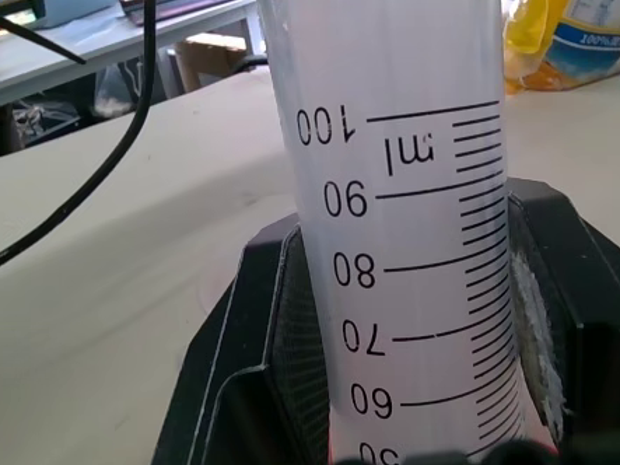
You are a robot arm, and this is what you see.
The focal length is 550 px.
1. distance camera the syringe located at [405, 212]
2.8 in
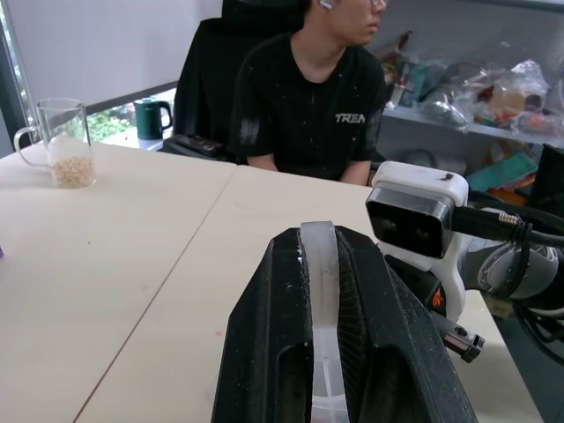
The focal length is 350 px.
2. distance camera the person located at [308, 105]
35.5 in
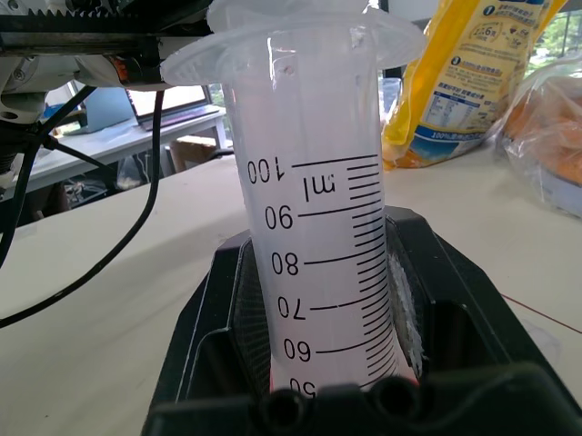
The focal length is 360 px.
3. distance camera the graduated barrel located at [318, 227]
2.9 in
